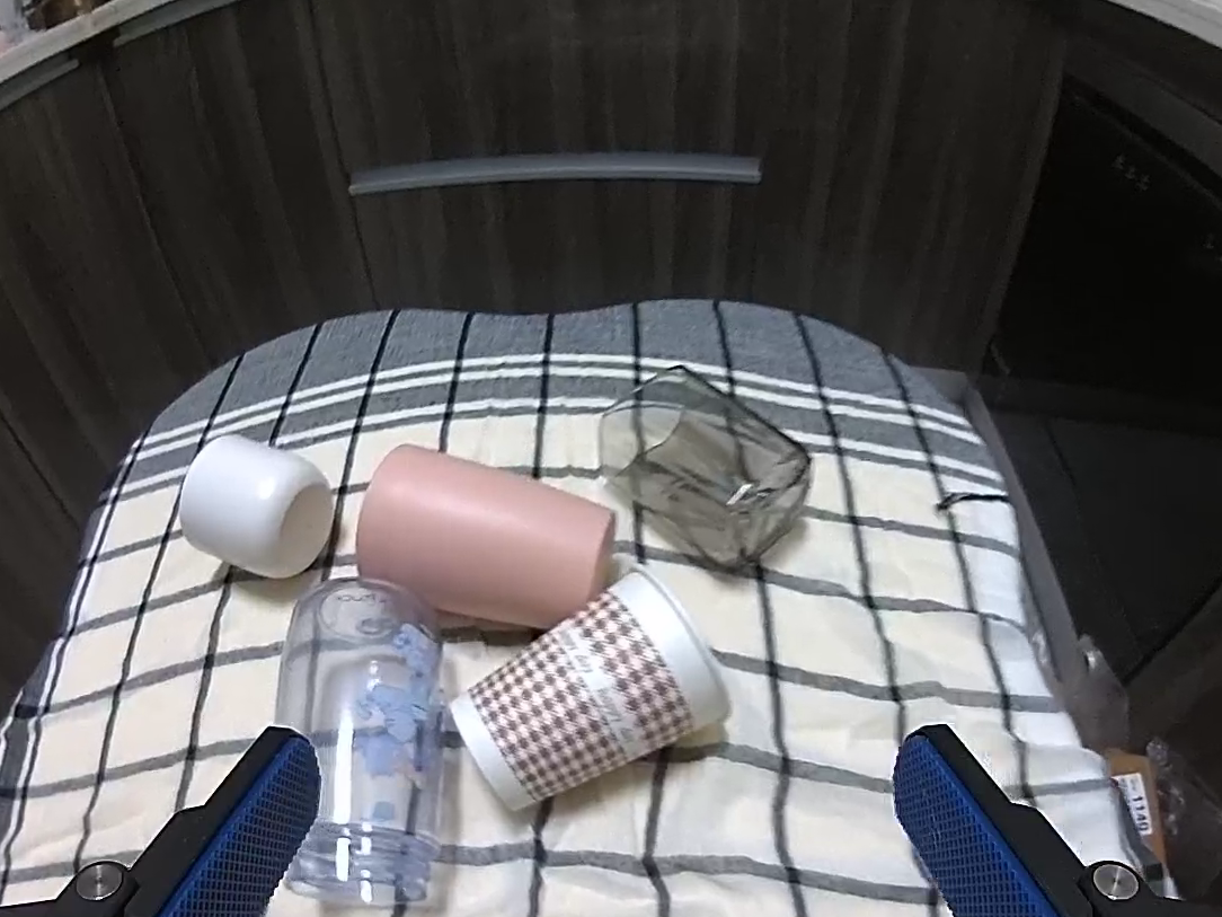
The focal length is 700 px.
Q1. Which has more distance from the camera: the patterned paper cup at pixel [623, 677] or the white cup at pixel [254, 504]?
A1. white cup

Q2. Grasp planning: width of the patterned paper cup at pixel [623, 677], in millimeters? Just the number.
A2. 58

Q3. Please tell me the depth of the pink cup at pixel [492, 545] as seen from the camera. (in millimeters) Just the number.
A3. 287

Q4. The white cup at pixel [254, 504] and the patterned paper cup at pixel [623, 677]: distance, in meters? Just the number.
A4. 0.201

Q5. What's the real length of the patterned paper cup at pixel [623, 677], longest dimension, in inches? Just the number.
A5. 3.7

